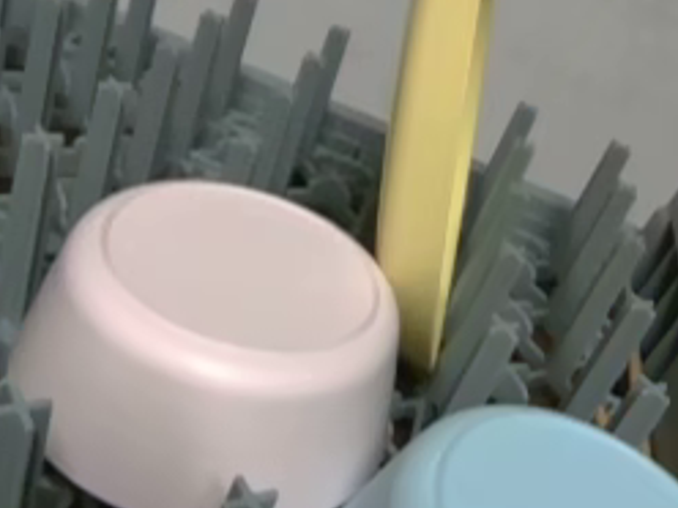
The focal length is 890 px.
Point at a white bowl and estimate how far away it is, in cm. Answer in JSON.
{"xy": [206, 348], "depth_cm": 22.3}
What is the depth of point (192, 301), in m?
0.236
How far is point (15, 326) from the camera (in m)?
0.315
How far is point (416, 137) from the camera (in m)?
0.265
